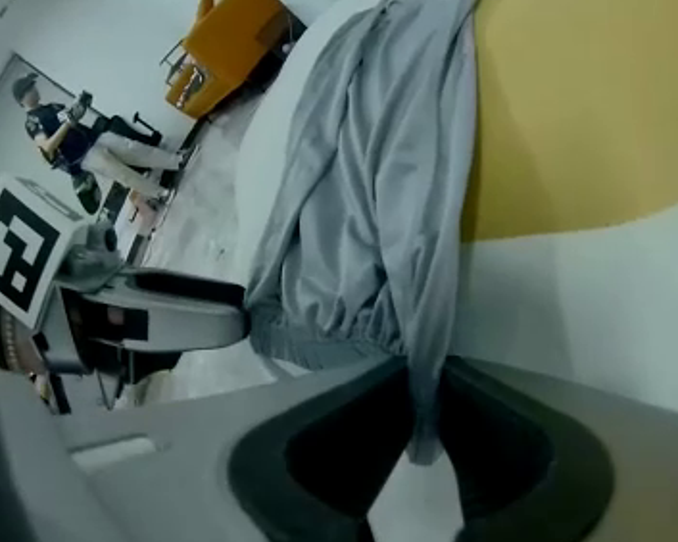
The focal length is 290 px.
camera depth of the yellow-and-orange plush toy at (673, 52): 4.7cm
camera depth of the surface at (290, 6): 114.2cm
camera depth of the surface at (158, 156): 251.4cm
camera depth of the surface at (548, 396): 6.3cm
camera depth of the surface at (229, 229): 109.8cm
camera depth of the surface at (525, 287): 9.9cm
